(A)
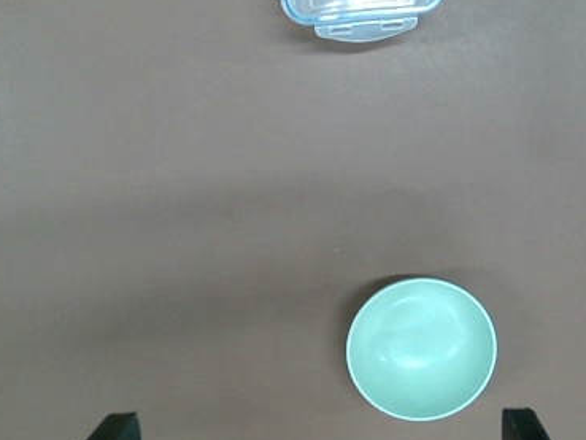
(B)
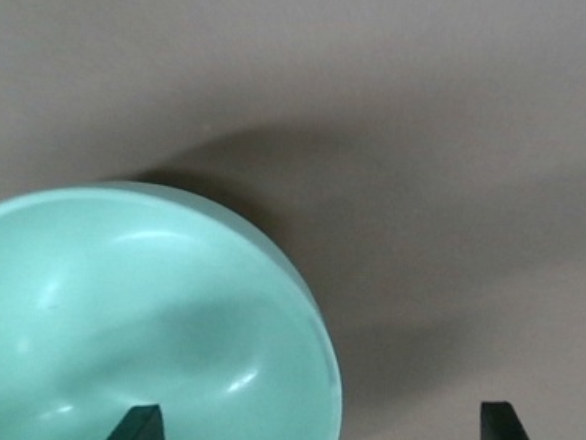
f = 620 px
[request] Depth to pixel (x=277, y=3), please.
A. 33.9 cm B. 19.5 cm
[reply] B
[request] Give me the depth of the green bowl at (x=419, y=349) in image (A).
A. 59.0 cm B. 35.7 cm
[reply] A
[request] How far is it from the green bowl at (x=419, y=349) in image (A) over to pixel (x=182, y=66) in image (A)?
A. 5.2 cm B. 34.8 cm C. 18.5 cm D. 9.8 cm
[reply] B
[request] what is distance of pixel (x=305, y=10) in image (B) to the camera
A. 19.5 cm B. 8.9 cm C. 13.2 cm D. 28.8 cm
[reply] A
